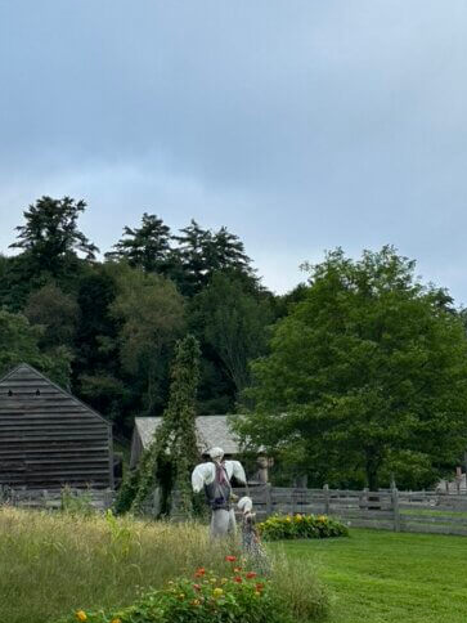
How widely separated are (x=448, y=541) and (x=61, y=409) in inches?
904

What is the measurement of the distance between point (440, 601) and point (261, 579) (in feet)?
8.85

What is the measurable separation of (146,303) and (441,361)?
43537mm

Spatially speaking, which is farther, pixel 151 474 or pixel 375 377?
pixel 375 377

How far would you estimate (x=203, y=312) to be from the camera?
76.9 m

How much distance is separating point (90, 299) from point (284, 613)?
70.3 meters

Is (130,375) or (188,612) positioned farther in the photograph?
(130,375)

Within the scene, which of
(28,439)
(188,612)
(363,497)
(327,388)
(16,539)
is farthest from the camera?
(28,439)

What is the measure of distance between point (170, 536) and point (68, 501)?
490cm

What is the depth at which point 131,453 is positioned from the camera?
2458 inches

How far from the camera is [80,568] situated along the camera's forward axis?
9418 mm

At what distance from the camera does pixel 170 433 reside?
21744mm

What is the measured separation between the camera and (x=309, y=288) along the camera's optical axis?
3460 cm

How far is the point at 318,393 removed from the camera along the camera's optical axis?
1287 inches

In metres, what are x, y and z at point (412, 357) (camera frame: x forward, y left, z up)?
(31.49, -5.49, -1.41)

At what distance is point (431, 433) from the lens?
32.0m

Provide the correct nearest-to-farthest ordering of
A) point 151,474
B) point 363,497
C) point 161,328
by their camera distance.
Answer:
point 151,474 < point 363,497 < point 161,328

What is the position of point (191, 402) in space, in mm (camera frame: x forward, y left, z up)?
(21666, 909, -1942)

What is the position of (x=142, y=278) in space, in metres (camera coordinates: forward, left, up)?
(78.27, 7.06, 2.52)

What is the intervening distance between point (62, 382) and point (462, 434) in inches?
1547

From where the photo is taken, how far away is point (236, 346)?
244 feet

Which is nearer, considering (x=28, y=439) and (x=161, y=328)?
(x=28, y=439)

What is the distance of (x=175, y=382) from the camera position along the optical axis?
2188 cm
